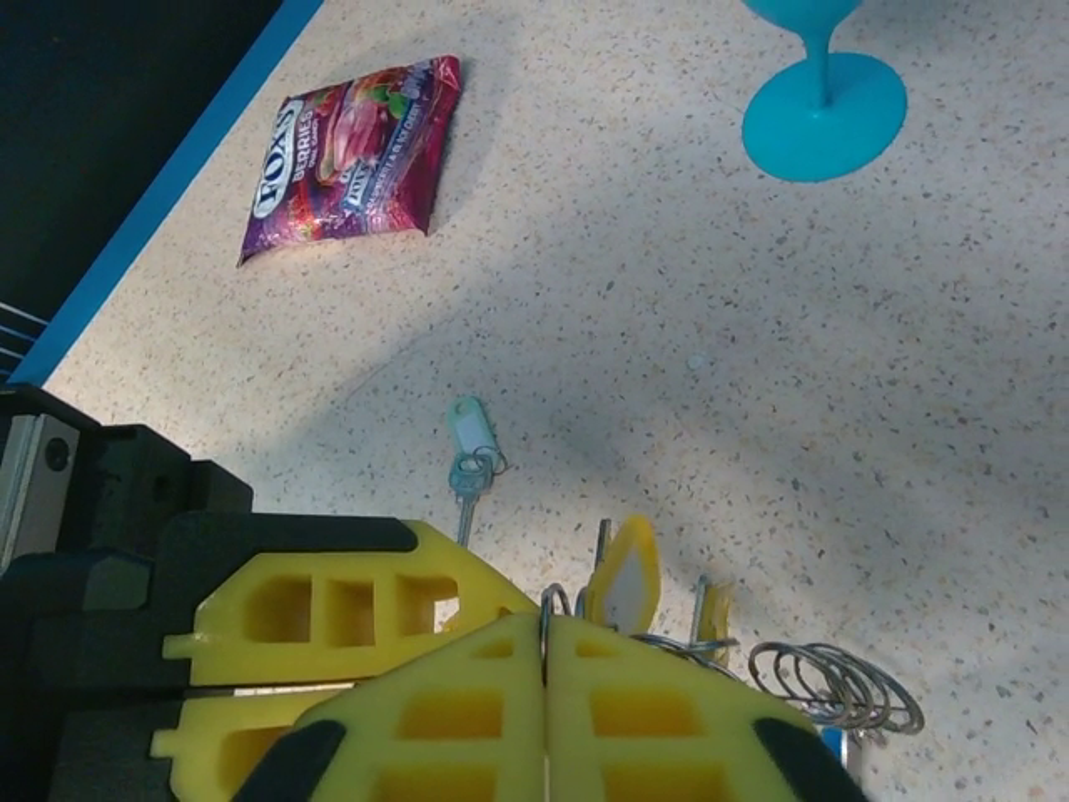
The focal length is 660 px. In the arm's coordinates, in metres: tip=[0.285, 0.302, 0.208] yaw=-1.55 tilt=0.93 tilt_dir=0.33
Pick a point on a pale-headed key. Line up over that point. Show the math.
Pale-headed key: at (473, 448)
Where the gripper would land: (735, 672)
Offset right in the image ≈ -0.117 m
Offset up in the image ≈ 0.109 m
Image right, in the arm's axes = (cos(yaw), sin(yaw)) = (cos(-1.55), sin(-1.55)) = (0.021, -1.000)
Image up, in the arm's axes = (-sin(yaw), cos(yaw)) = (1.000, 0.021)
Move = offset right × image right + offset up × image up = -0.117 × (0.021, -1.000) + 0.109 × (1.000, 0.021) = (0.107, 0.119) m
New position = tip + move = (0.285, 0.302) + (0.107, 0.119) = (0.392, 0.421) m
Length of the move = √(0.107² + 0.119²) = 0.160 m
Lined up before the move (within 0.02 m)? 0.160 ≥ 0.02, so no
